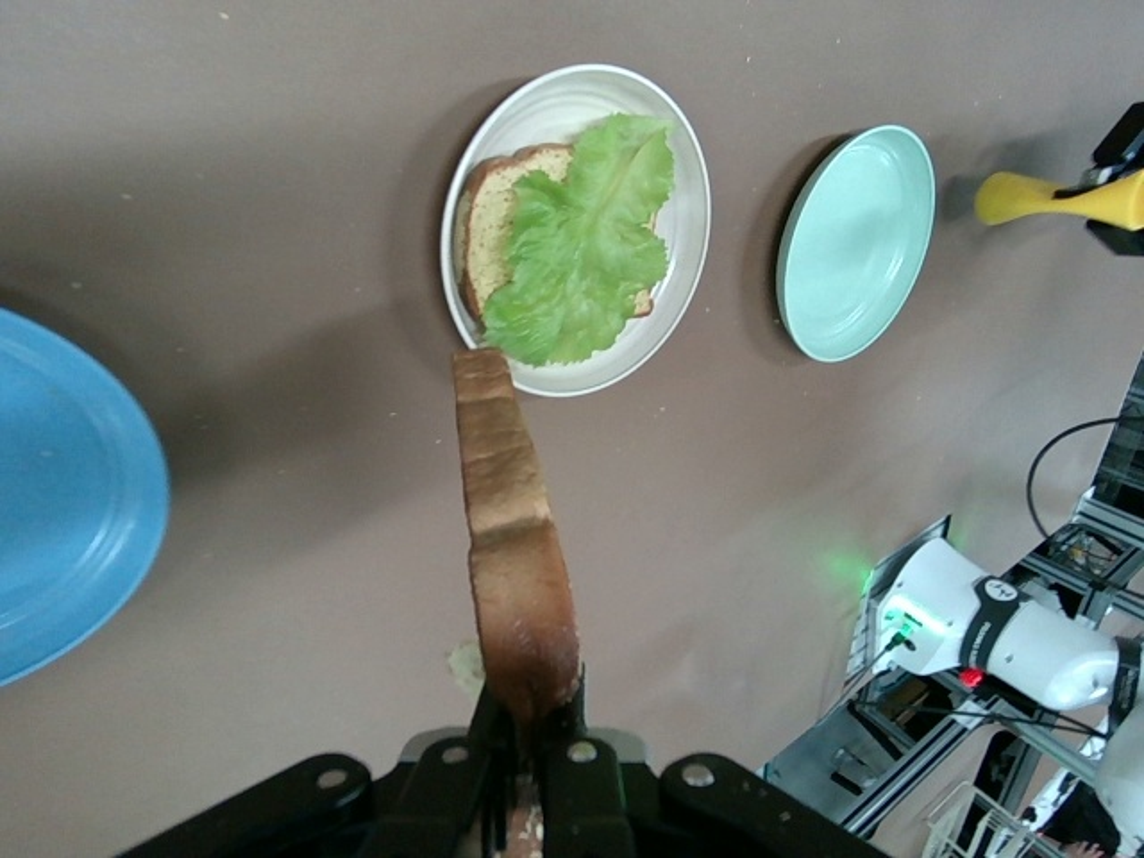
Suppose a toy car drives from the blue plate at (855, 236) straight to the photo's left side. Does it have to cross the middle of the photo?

yes

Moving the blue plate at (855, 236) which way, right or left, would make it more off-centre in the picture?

right

